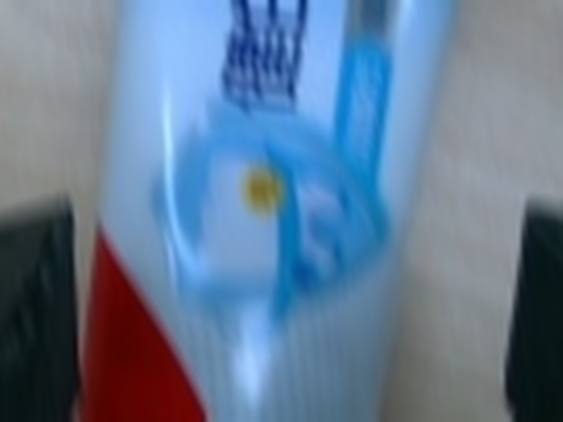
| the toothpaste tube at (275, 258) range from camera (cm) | 12 |
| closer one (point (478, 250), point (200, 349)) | point (200, 349) |
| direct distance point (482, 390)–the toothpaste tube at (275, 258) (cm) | 5 |
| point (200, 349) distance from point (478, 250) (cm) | 5 |
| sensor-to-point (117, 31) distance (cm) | 12 |
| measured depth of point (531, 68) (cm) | 15 |
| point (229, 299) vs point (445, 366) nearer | point (229, 299) |
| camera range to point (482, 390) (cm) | 14 |
